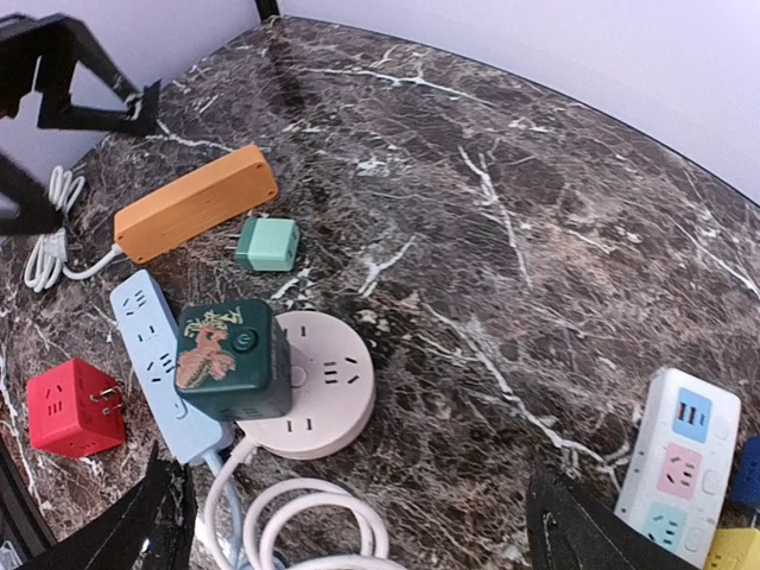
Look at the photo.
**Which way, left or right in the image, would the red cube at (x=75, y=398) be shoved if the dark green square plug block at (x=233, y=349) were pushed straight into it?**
left

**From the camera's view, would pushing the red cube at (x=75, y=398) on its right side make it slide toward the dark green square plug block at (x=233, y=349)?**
no

